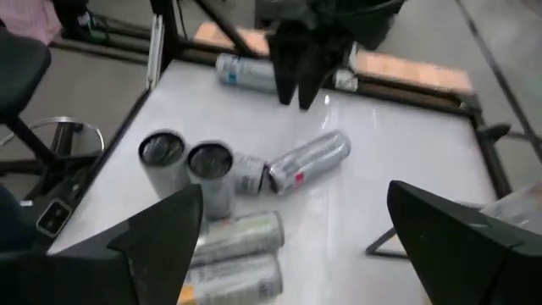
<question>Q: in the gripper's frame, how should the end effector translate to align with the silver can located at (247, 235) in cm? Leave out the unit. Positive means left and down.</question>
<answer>(4.1, 18.4)</answer>
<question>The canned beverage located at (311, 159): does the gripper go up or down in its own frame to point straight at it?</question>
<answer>down</answer>
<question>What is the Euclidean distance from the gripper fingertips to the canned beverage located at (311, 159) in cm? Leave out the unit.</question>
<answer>36.0</answer>
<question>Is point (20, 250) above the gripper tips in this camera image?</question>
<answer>no</answer>
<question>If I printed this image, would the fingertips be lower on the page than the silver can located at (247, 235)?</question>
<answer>no</answer>
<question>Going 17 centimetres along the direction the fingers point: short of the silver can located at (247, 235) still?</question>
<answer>yes</answer>
